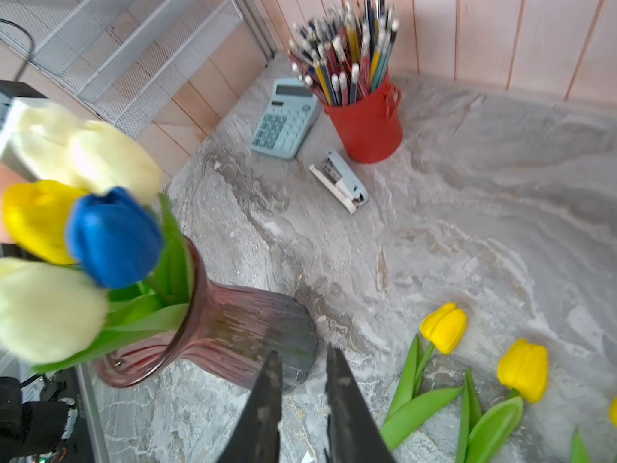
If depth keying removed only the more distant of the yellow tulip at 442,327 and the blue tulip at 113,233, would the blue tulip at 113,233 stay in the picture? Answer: Yes.
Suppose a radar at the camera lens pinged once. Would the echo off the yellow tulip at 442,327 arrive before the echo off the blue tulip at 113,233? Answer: No.
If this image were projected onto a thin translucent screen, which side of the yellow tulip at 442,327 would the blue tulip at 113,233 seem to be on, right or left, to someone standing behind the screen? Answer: Right.
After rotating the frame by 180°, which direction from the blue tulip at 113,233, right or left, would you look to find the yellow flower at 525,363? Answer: Left.
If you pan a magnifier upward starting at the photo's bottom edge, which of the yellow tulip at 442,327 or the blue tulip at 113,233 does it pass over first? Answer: The yellow tulip.
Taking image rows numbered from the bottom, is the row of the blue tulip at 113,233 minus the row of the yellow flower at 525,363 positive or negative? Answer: Positive.
